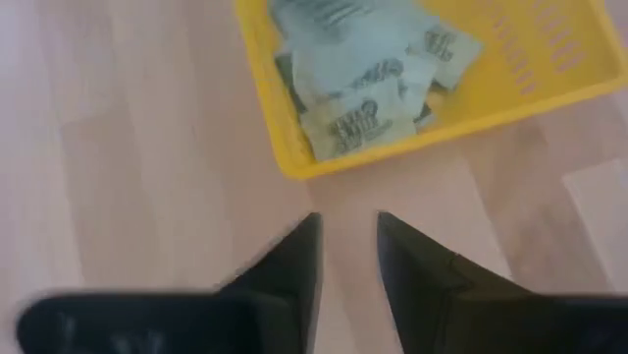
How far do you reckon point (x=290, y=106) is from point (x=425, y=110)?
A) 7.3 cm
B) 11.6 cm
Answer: A) 7.3 cm
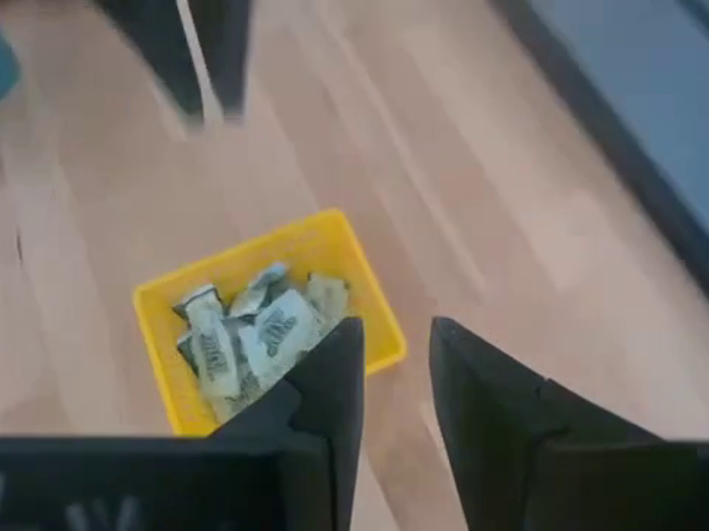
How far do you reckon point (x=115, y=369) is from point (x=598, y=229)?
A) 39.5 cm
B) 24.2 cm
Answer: A) 39.5 cm
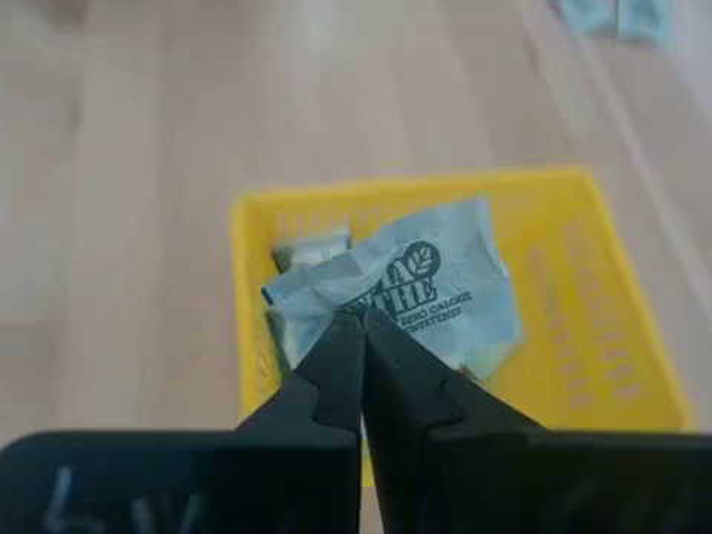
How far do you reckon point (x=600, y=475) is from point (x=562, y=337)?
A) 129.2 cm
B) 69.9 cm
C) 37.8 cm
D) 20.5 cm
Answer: D) 20.5 cm
